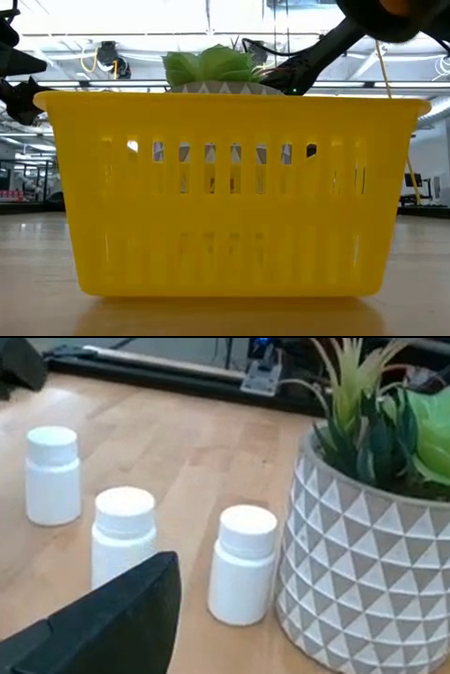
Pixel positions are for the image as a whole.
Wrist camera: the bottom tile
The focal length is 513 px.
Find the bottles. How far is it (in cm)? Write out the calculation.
Pixel: (125, 534)
Endpoints: (92, 538), (157, 538)
Size in the image = 157 - 92 = 65 px
True size: about 3.8 cm
Distance from the camera = focal length * true size / size in the image = 513 * 3.8 / 65 = 30.0 cm
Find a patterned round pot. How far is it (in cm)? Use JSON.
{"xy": [384, 580], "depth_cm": 27.5}
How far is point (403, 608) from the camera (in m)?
0.281
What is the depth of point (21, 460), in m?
0.488
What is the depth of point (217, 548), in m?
0.321
